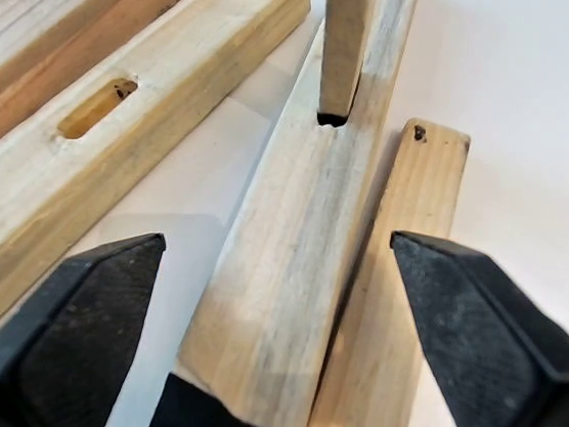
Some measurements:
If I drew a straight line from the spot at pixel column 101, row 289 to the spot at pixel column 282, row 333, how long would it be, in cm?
4.6 cm.
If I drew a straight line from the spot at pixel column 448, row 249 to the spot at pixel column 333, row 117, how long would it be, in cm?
6.2 cm.
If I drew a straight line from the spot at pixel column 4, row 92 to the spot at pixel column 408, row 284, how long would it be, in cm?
15.8 cm.
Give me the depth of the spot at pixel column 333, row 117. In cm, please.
11.2 cm.
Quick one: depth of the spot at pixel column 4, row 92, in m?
0.120 m.
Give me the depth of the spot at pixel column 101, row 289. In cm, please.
6.8 cm.
